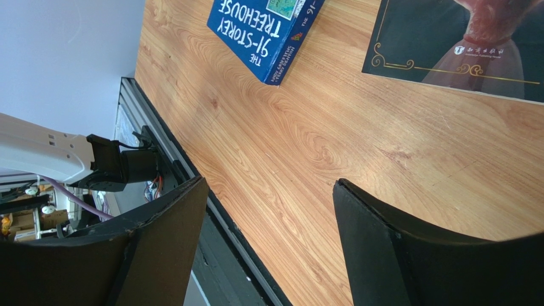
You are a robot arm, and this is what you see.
whats the distance gripper tips -> the blue book
A rough figure will do.
Estimated at 0.19 metres.

